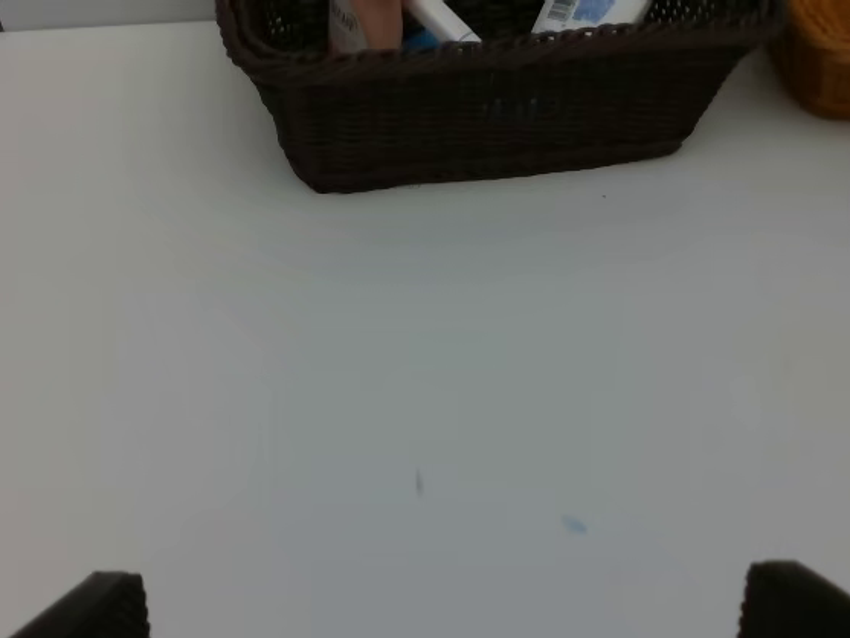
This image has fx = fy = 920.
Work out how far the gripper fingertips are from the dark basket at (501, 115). approximately 381 mm
